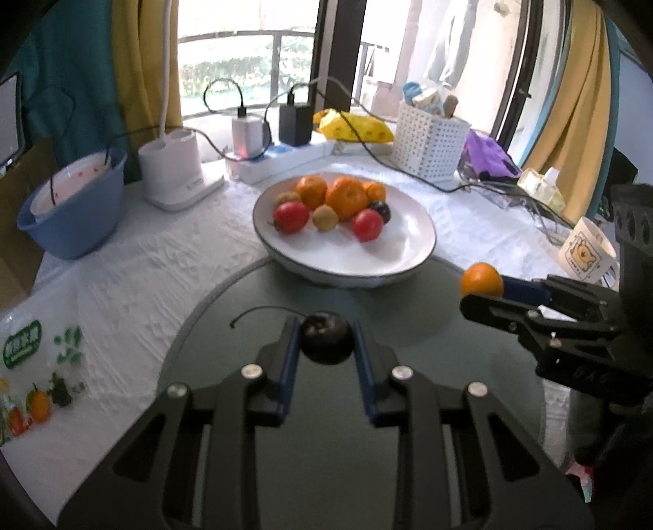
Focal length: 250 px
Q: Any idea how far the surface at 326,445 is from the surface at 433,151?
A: about 387 mm
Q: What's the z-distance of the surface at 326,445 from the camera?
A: about 120 mm
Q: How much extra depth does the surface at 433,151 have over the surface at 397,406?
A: about 263 mm
